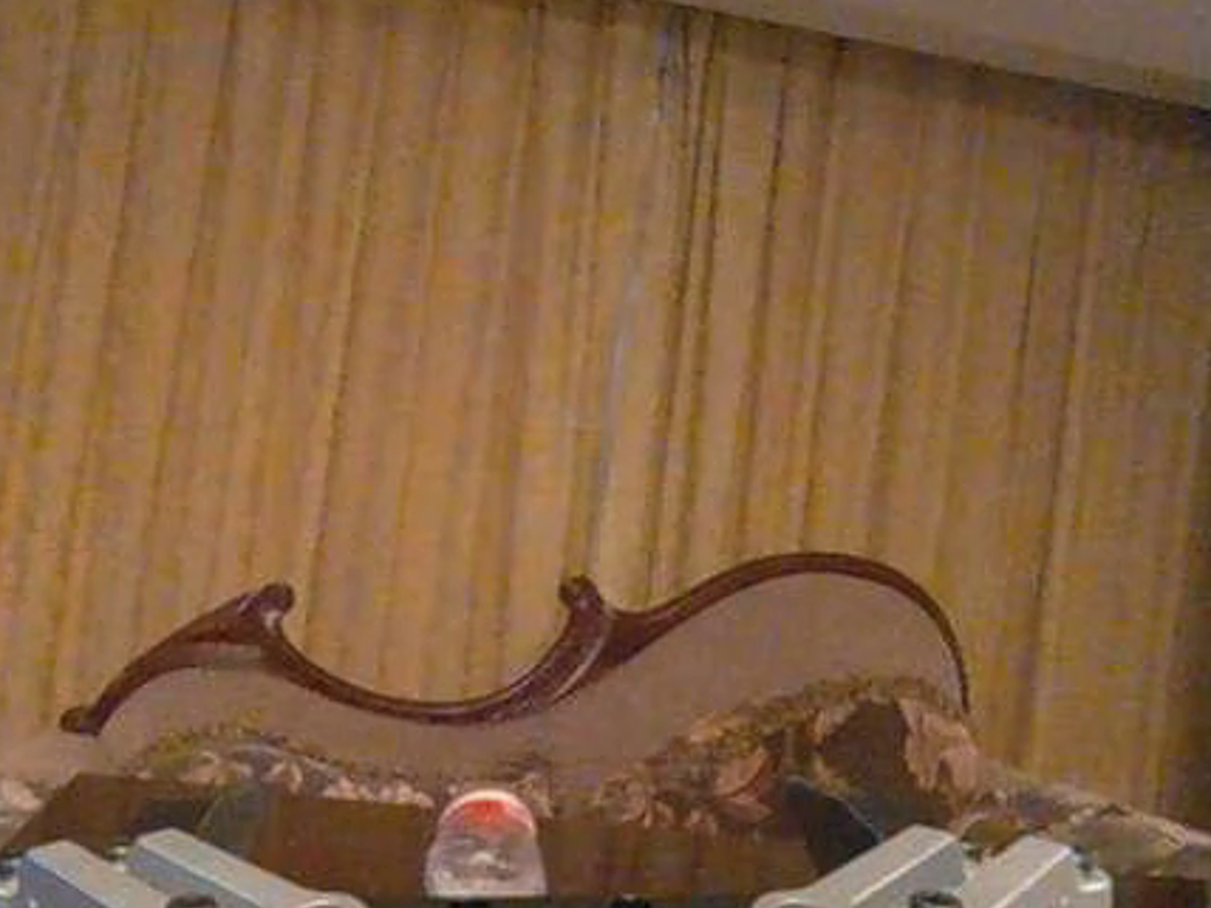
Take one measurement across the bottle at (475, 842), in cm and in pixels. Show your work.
Physical span ≈ 5.8 cm
Edges: (434, 842), (536, 842)
Apparent span = 536 - 434 = 102 px
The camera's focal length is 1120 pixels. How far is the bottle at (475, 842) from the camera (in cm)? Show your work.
Depth = focal length · physical span / apparent span = 1120 · 5.8 / 102 = 63.7 cm
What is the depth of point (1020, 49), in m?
2.56
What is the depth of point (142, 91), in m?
2.46
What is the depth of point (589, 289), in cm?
261.4
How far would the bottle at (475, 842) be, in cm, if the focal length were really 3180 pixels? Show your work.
Depth = focal length · physical span / apparent span = 3180 · 5.8 / 102 = 180.8 cm
